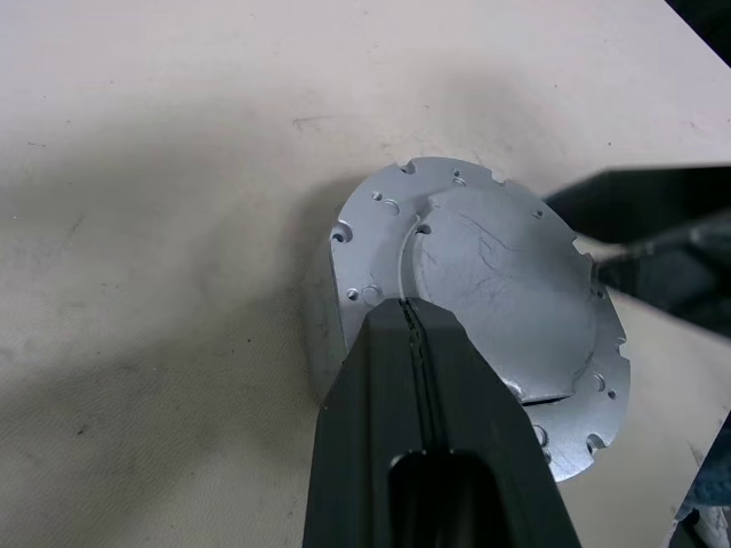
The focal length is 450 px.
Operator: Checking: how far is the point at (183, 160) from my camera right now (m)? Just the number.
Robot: 0.130
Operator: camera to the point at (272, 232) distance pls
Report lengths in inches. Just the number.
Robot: 5.2
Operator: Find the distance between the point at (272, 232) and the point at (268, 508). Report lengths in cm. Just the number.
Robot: 7.4
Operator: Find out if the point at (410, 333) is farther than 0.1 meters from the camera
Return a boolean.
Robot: false
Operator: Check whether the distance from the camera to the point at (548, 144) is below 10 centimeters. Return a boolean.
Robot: false
